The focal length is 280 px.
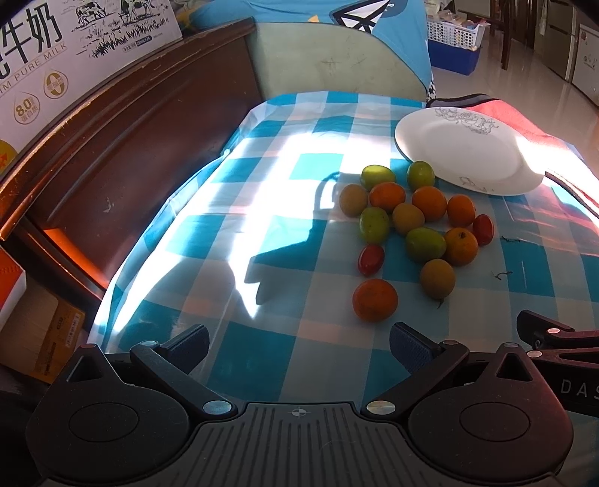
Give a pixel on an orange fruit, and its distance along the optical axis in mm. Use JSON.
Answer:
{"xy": [374, 300], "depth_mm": 182}

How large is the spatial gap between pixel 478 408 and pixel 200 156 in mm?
391

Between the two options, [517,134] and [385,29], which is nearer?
[517,134]

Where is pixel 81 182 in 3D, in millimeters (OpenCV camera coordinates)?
(-194, -68, 184)

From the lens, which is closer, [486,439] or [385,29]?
[486,439]

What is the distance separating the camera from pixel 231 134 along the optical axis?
0.410 metres

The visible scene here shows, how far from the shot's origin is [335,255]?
0.236 metres

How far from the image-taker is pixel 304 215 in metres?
0.270

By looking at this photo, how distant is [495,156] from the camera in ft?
0.896

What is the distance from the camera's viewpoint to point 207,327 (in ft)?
0.715

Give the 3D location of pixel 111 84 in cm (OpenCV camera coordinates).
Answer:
(-18.2, -16.7, 18.3)

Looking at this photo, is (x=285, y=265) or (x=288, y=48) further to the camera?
(x=288, y=48)

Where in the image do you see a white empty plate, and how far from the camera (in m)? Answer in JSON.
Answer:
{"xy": [464, 150], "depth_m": 0.289}

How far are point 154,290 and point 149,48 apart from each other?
31.0 cm

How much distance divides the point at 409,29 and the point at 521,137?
0.239 metres

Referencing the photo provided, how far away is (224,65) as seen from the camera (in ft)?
1.120

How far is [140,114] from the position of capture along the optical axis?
0.755 feet

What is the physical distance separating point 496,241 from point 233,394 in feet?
0.840

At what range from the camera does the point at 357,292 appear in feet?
0.629
